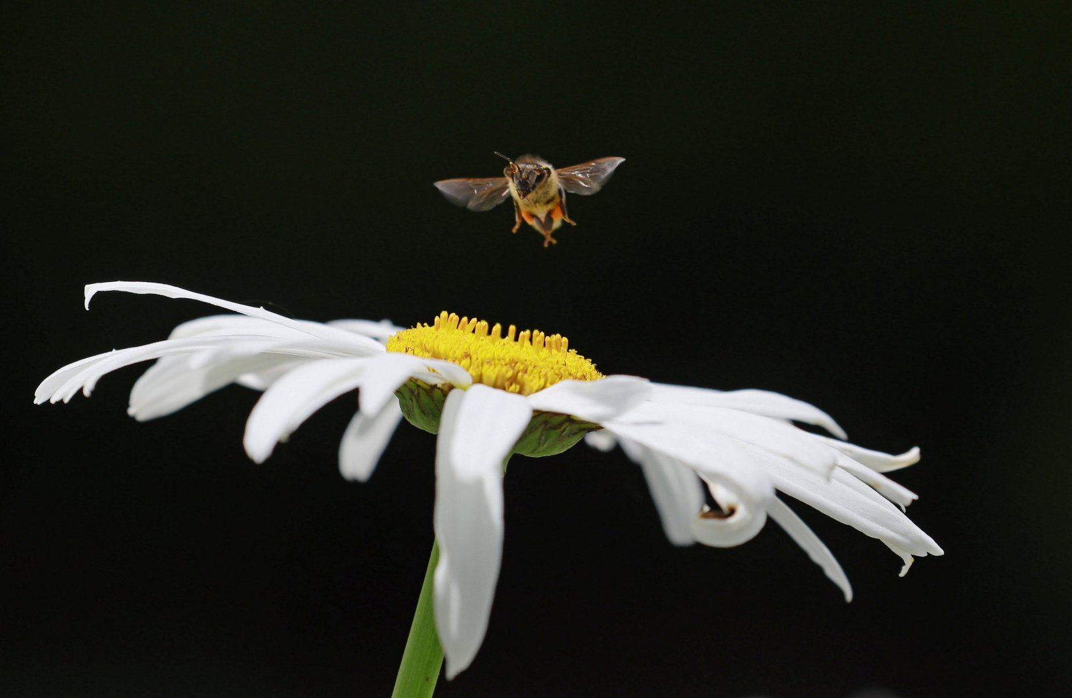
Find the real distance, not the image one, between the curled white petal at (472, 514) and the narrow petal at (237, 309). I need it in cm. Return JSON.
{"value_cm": 5.4}
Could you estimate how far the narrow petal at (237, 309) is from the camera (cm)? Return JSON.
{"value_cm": 14.6}
